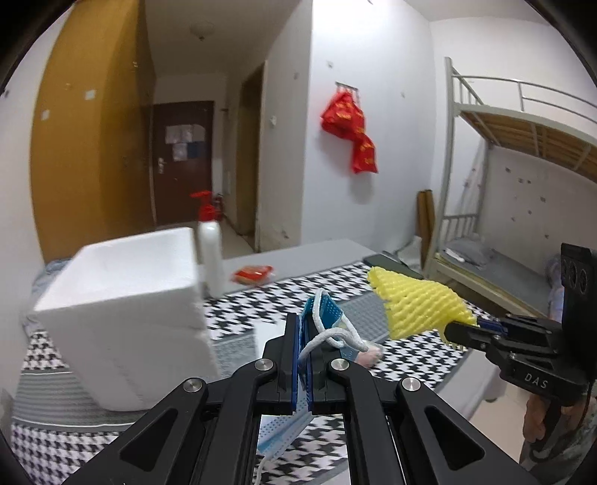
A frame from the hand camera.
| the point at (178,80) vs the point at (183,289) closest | The point at (183,289) |
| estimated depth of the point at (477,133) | 1.46 m |
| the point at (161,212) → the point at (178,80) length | 2.24 m |
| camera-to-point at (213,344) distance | 0.31 m |
